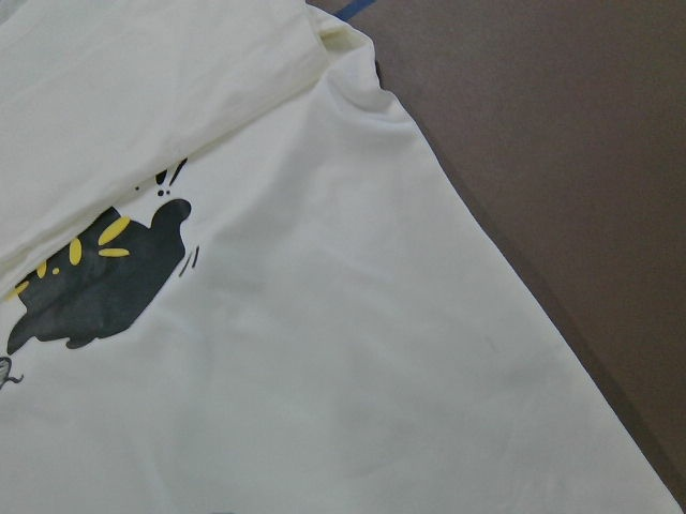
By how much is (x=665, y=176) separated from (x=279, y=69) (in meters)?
0.226

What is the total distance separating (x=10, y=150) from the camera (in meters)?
0.379

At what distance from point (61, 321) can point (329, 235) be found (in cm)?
19.1

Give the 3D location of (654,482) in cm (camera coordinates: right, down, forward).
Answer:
(13.5, 9.9, 21.5)

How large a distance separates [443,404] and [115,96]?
30.6 cm

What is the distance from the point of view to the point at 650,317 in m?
0.231

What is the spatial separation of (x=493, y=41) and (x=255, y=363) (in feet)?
0.752

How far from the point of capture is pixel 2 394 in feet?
1.072

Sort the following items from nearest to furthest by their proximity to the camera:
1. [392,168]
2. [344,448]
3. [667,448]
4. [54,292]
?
[667,448]
[344,448]
[392,168]
[54,292]

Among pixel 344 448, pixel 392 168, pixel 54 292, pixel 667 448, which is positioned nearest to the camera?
pixel 667 448

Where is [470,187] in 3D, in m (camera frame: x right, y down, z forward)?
(0.068, -0.037, 0.270)

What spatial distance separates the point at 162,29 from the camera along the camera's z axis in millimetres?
358

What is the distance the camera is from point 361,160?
289mm

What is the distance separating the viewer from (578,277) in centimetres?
24.4

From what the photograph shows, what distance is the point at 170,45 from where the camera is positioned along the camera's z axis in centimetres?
35.1

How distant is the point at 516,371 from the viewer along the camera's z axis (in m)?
0.241

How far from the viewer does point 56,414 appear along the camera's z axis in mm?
311

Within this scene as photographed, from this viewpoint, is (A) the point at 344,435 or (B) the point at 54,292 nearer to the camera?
(A) the point at 344,435

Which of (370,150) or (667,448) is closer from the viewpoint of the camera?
(667,448)

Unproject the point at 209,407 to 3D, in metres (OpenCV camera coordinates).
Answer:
(-0.077, 0.087, 0.284)

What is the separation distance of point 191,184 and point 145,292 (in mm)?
75

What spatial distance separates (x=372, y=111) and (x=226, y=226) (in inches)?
4.42
